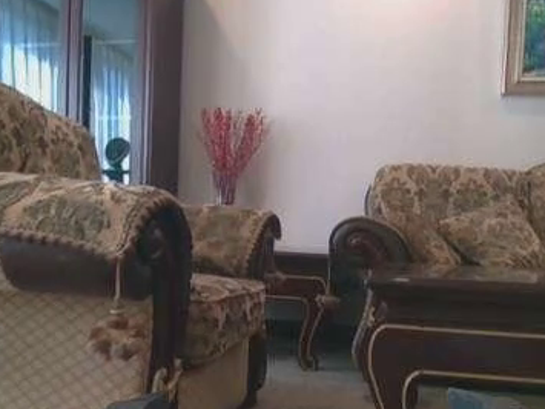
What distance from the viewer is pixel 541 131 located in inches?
120.94

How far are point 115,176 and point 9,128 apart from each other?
1.46 m

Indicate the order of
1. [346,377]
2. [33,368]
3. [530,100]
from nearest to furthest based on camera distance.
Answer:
[33,368], [346,377], [530,100]

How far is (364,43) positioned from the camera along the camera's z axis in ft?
10.83

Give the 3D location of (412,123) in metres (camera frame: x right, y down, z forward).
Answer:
(0.733, -0.417, 3.214)

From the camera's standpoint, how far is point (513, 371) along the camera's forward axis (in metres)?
1.16

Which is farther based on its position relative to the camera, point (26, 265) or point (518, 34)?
point (518, 34)

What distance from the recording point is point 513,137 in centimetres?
309.8

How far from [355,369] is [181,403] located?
4.415 feet

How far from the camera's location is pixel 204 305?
4.352ft

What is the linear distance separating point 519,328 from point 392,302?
252mm

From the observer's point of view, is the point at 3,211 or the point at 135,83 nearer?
the point at 3,211

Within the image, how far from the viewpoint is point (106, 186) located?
3.476 ft

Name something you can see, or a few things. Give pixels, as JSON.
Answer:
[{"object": "glass cabinet", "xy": [48, 57]}]

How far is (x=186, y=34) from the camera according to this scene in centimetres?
352.5

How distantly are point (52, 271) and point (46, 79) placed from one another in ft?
8.26

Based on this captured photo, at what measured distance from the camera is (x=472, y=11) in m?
3.19

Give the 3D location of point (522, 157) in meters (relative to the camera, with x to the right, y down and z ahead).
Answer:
(1.271, -0.234, 3.081)
